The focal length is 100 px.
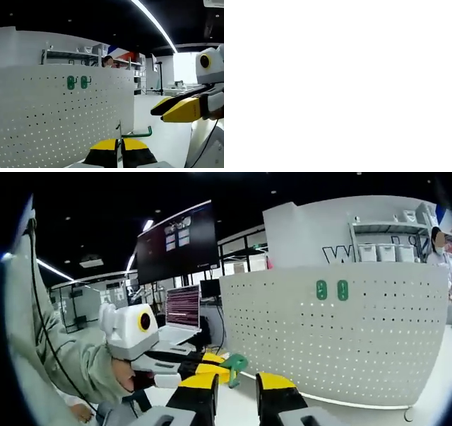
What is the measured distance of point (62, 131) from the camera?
0.915 feet

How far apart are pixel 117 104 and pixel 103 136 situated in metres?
0.159

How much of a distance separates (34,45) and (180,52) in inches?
256.00

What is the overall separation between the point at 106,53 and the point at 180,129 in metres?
2.978

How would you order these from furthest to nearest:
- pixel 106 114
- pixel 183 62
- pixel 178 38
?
pixel 183 62, pixel 178 38, pixel 106 114

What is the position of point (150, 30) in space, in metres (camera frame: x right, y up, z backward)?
(1.398, 1.994, -3.251)

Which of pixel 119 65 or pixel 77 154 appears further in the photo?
pixel 119 65

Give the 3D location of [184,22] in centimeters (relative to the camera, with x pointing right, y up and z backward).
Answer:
(230.7, 209.6, -228.1)

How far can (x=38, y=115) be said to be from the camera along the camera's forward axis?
0.227 metres

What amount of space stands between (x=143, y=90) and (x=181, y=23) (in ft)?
10.586

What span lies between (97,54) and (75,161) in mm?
2742

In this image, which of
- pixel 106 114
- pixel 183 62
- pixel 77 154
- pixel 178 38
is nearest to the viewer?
pixel 77 154

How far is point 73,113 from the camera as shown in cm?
31.3

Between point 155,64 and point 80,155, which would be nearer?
point 80,155

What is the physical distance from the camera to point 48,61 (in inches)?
89.92

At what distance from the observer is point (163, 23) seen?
106.40 inches

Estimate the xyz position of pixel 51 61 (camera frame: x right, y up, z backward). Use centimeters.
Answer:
(-159.8, 60.4, -235.4)

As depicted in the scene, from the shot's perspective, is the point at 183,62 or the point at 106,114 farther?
the point at 183,62

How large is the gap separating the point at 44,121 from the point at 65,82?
135mm

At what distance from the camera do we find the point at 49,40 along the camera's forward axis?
227.5 centimetres

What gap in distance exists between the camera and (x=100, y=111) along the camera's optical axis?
0.398 meters

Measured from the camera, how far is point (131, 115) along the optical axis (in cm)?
56.5

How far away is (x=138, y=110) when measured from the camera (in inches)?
40.81
